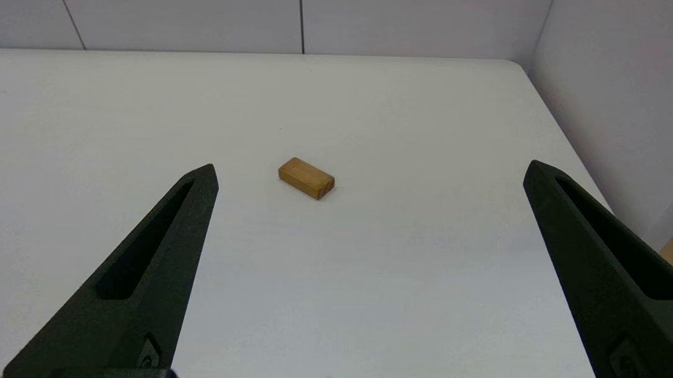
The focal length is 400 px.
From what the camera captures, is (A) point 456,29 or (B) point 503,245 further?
(A) point 456,29

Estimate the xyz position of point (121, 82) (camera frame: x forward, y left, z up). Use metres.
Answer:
(0.628, 0.341, 0.169)

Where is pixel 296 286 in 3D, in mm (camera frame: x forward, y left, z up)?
(348, 35, -86)

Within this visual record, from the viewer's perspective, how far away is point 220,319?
1.061 feet

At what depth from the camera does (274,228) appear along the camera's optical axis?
0.40 metres

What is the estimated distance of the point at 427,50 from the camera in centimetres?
67.1

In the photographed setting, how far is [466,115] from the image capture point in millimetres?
565

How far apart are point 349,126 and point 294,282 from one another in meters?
0.26

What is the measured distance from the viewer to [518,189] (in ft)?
1.47

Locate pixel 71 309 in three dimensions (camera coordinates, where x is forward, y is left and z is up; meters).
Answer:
(0.072, 0.049, -0.022)

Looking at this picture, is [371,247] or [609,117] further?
[609,117]

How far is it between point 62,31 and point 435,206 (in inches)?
27.11

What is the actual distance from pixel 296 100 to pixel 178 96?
0.18 meters

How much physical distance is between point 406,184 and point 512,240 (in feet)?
0.41

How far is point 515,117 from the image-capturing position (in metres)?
0.56

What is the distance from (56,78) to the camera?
0.64 meters

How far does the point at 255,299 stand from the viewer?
33.7cm

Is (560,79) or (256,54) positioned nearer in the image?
(560,79)

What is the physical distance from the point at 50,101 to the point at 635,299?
715 mm

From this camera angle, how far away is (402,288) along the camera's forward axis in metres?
0.35

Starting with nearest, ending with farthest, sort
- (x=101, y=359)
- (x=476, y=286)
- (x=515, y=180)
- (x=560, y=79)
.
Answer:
(x=101, y=359) → (x=476, y=286) → (x=515, y=180) → (x=560, y=79)

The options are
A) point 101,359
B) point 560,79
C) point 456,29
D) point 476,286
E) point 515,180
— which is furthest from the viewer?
point 456,29

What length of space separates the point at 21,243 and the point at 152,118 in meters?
0.23
